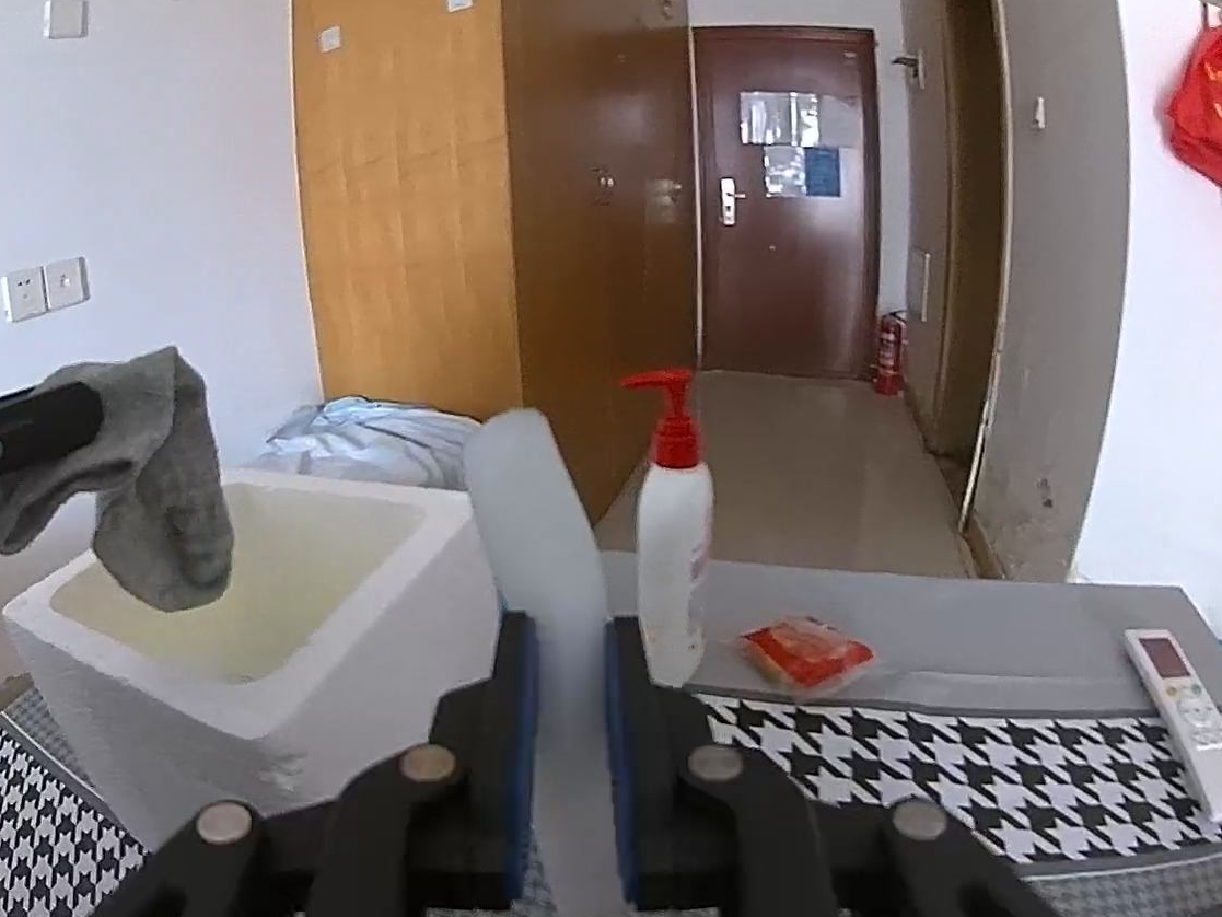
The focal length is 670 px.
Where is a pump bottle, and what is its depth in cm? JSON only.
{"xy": [674, 547], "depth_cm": 36.7}
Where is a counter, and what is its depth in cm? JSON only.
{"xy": [950, 767], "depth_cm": 31.2}
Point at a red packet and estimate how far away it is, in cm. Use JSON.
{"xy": [807, 651], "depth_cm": 39.5}
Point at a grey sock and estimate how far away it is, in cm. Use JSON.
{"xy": [164, 483], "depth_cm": 18.6}
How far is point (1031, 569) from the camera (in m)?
1.35
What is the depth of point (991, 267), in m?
2.16
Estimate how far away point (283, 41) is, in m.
1.32
